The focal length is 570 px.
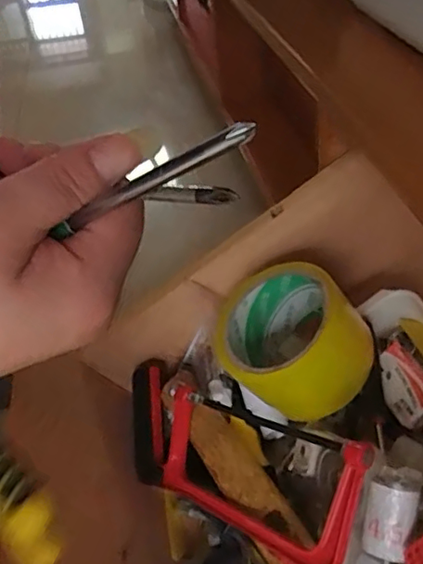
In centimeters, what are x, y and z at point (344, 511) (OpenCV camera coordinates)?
(7.3, 12.5, 31.9)

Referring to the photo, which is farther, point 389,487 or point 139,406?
point 139,406

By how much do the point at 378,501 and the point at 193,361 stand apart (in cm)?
23.8

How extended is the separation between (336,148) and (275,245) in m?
0.091

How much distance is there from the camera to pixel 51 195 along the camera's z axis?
183mm

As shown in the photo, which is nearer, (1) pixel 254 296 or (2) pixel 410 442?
(2) pixel 410 442

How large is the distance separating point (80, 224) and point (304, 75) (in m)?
0.323

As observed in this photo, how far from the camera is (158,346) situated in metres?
0.521

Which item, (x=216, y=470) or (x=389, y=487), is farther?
(x=216, y=470)

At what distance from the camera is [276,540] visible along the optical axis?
350 mm

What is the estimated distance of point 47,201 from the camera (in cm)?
18.3

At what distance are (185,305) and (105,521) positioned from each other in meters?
0.176

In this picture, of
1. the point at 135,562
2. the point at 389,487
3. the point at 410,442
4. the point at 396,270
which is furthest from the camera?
the point at 396,270

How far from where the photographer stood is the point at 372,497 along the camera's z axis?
1.059 ft

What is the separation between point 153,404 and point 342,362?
17.5cm

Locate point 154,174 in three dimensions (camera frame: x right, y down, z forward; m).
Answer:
(-0.017, -0.033, 0.174)

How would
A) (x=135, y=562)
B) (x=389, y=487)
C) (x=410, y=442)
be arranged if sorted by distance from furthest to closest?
(x=135, y=562)
(x=410, y=442)
(x=389, y=487)

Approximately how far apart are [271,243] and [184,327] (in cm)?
11.3

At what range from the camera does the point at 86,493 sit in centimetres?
43.1

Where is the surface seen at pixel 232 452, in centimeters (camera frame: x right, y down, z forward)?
(1.5, 12.1, 41.7)

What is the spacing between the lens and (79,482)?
1.416 ft

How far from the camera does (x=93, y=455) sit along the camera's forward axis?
45.9cm

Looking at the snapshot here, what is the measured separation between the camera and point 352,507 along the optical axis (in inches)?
12.45
